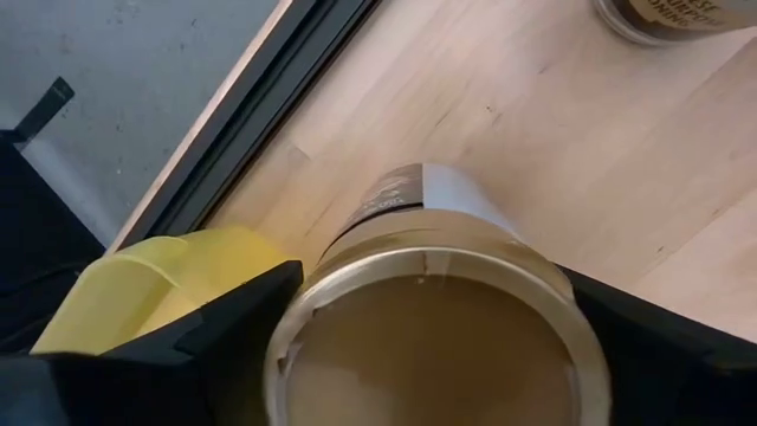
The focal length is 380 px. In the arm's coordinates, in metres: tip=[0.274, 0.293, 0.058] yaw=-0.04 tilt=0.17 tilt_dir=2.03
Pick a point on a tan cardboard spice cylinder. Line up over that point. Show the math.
Tan cardboard spice cylinder: at (434, 335)
Spot straight below the gripper: (417, 283)
Offset right in the picture ≈ 0.003 m
Offset up in the picture ≈ 0.007 m (measured parallel to the ground, though from here the point appears below the landing spot)
Picture right, in the arm's axes = (cos(yaw), sin(yaw)) = (cos(-0.04), sin(-0.04)) = (0.999, -0.040)
Picture up, in the arm's axes = (-sin(yaw), cos(yaw)) = (0.040, 0.999)
Move = offset right × picture right + offset up × picture up = 0.003 × (0.999, -0.040) + 0.007 × (0.040, 0.999) = (0.003, 0.007) m
Goal = tip + move = (0.274, 0.293) + (0.003, 0.007) = (0.277, 0.300) m
Length of the move = √(0.003² + 0.007²) = 0.008 m
Already lined up (within 0.02 m)? 0.008 < 0.02, so yes
